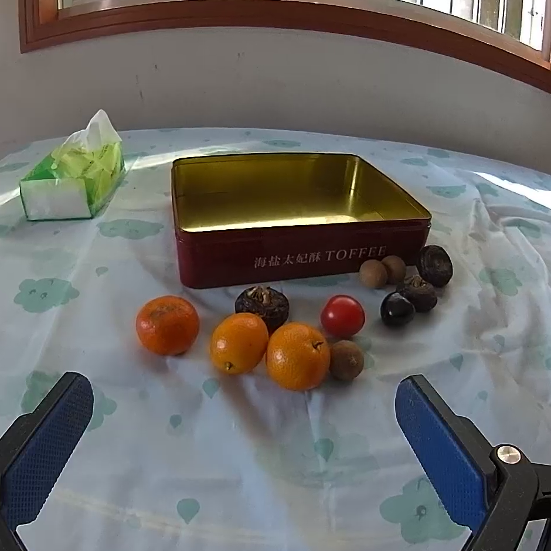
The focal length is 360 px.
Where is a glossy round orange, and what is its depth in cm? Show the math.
Pixel: (168, 322)
Endpoints: (135, 325), (199, 325)
Size in pixels = 199 - 135 = 64 px
Physical size: about 4.2 cm
Distance from the camera = focal length * physical size / size in pixels = 360 * 4.2 / 64 = 23.6 cm
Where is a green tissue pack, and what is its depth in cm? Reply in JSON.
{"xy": [77, 179], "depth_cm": 35.8}
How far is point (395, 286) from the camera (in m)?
0.30
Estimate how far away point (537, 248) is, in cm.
37.1
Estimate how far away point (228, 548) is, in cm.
13.6
